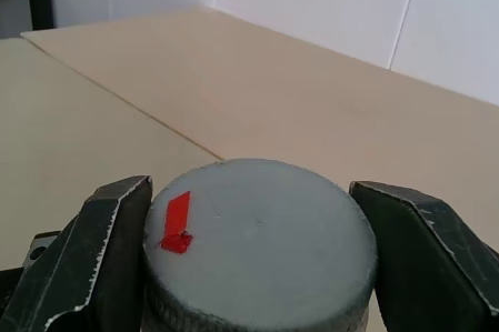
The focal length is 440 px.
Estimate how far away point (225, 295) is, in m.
0.072
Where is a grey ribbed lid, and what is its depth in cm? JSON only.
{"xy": [270, 283], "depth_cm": 7.4}
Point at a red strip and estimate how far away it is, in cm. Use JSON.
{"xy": [176, 239], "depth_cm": 8.2}
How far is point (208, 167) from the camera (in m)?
0.101
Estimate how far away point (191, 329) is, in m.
0.072
